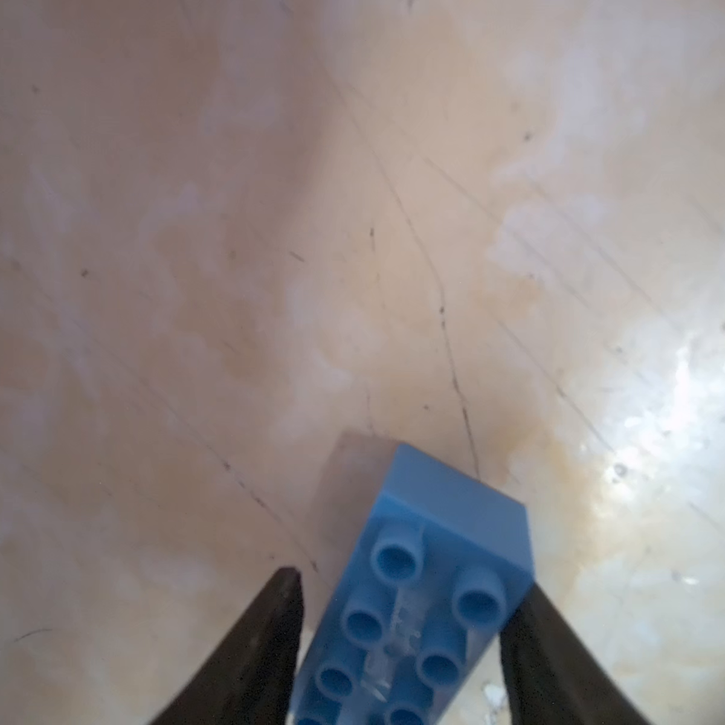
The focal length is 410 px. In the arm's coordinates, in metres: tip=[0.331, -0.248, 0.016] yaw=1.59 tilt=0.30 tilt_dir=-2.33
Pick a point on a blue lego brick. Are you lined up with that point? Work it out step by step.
Blue lego brick: at (440, 570)
Spot straight below the gripper: (397, 589)
Error right in the image ≈ 0.011 m
Error up in the image ≈ 0.019 m
Image right, in the arm's axes = (cos(yaw), sin(yaw)) = (cos(1.59), sin(1.59)) = (-0.019, 1.000)
Image up, in the arm's axes = (-sin(yaw), cos(yaw)) = (-1.000, -0.019)
Move = error right × image right + error up × image up = 0.011 × (-0.019, 1.000) + 0.019 × (-1.000, -0.019) = (-0.019, 0.011) m
New position = tip + move = (0.331, -0.248) + (-0.019, 0.011) = (0.312, -0.237) m
Length of the move = √((-0.019)² + 0.011²) = 0.022 m
Lined up (within 0.02 m)? 0.022 ≥ 0.02, so no
